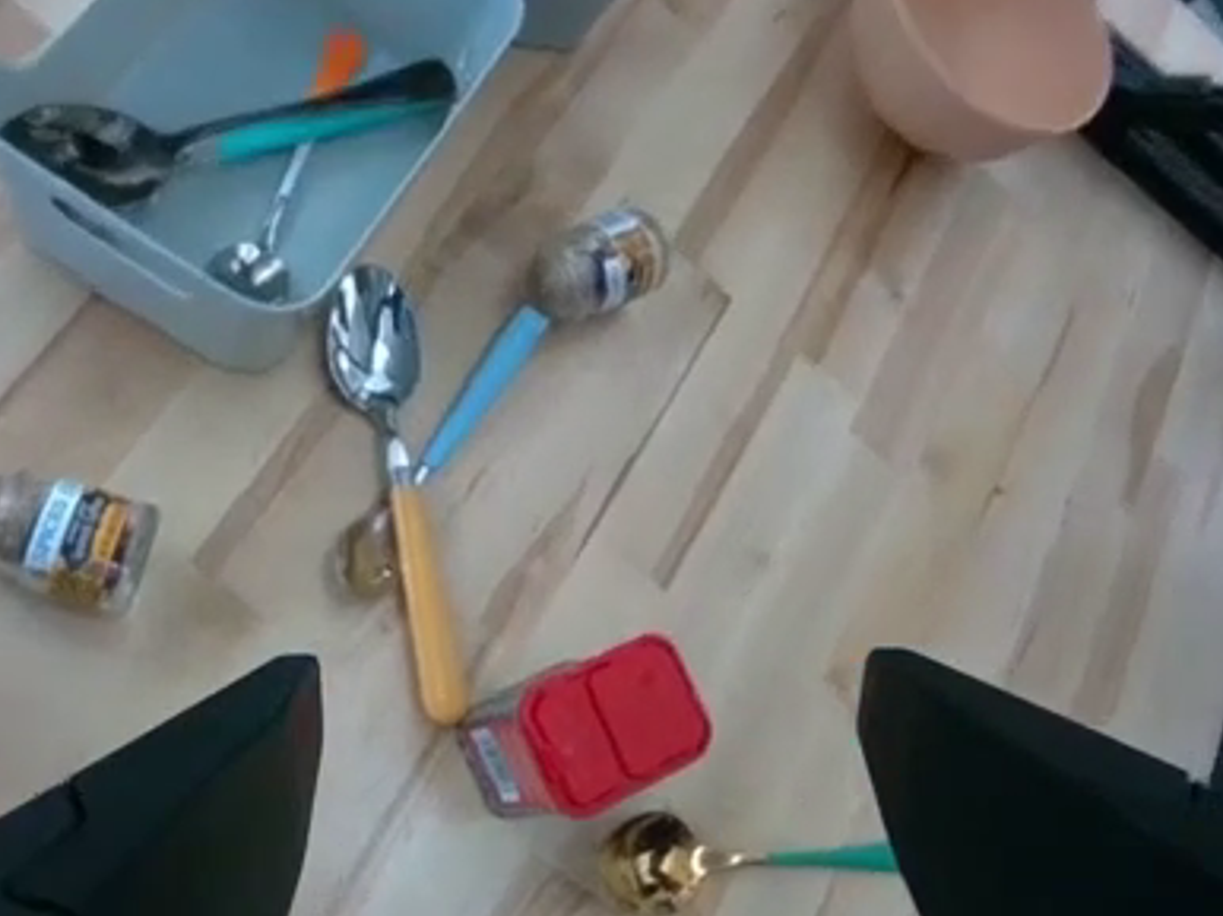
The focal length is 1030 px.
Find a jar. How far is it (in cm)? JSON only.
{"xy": [55, 530], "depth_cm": 34.6}
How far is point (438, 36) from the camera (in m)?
0.459
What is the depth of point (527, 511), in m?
0.451
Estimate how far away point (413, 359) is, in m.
0.437
